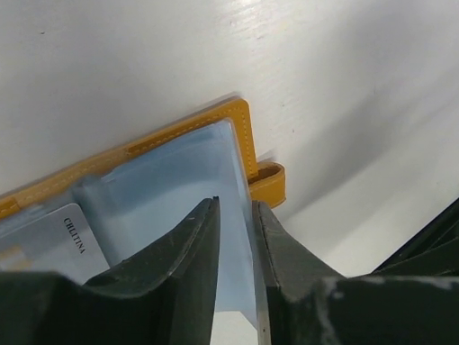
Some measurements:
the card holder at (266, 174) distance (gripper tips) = 6 centimetres
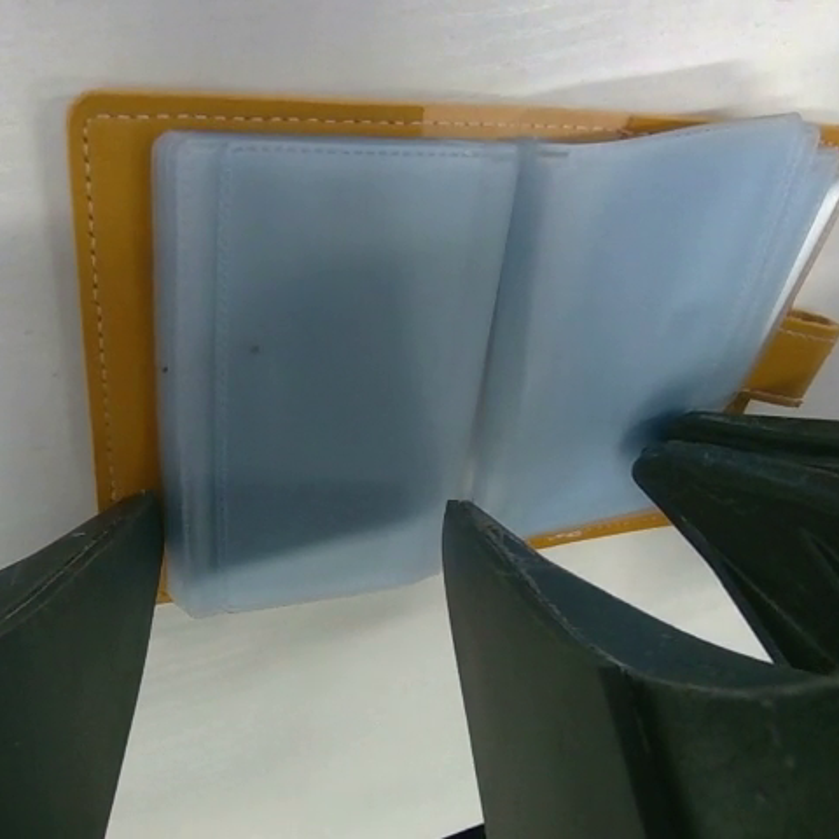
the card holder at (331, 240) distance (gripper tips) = 5 centimetres
